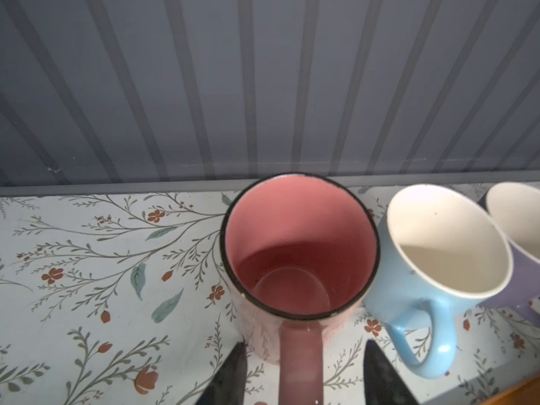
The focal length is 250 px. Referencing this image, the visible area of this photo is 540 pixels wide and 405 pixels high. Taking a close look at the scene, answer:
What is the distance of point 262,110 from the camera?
0.948 feet

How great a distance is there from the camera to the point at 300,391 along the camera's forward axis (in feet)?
0.324

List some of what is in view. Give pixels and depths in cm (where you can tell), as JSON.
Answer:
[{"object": "blue mug", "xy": [434, 259], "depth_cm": 19.6}, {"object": "flowered table", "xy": [61, 278], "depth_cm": 24.9}, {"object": "pink mug", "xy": [301, 251]}]

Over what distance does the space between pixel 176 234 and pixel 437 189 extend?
24.6cm

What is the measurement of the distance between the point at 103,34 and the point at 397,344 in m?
0.329

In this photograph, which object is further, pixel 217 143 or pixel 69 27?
pixel 217 143

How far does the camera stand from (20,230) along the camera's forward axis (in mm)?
280

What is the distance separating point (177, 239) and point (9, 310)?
13.0cm

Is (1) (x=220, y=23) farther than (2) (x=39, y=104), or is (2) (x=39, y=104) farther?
(2) (x=39, y=104)

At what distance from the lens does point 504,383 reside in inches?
7.16

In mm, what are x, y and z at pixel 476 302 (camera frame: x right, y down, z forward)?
(120, 54, 130)

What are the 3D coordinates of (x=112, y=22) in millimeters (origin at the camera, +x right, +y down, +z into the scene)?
(-125, -136, 230)

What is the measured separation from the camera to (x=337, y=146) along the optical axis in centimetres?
32.8

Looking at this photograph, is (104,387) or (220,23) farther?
(220,23)

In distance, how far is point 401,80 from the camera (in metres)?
0.267

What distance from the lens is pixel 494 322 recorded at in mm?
213

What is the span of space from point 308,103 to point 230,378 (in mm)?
264

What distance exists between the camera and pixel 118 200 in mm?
303
